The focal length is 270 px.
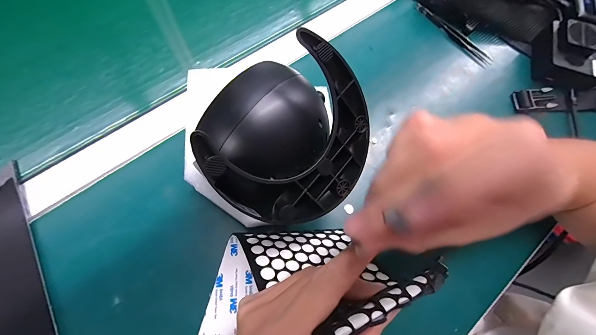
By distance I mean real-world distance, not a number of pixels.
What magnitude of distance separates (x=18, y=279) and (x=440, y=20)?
57.0 cm

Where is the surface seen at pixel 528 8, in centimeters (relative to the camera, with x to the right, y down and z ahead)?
(33.9, -23.4, 38.9)

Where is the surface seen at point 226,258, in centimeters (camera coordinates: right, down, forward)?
(-6.8, 8.7, 25.3)

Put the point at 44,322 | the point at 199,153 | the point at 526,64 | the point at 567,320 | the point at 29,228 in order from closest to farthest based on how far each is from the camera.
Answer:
the point at 199,153
the point at 567,320
the point at 44,322
the point at 29,228
the point at 526,64

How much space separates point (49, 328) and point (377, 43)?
0.470 metres

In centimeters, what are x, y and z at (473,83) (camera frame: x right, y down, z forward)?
(23.2, -11.2, 35.1)

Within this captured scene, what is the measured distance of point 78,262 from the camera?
25.1 centimetres

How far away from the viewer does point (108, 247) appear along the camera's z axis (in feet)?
0.856

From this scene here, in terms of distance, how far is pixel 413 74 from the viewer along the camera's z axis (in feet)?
1.150

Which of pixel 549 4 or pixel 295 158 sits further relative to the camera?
pixel 549 4

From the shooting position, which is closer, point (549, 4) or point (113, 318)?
point (113, 318)

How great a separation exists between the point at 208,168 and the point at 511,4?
485 mm

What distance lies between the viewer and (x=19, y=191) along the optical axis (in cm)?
26.8

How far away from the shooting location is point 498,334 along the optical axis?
0.240 metres

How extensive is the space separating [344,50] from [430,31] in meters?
0.135

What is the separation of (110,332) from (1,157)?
0.718 feet

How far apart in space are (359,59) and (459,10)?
6.25 inches

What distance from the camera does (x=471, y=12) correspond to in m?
0.372

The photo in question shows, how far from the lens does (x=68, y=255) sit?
0.252 m

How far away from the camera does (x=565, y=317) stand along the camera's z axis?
0.182 meters

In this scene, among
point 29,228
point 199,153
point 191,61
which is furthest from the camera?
point 191,61

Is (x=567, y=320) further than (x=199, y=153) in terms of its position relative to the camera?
Yes

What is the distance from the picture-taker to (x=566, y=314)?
18.4cm
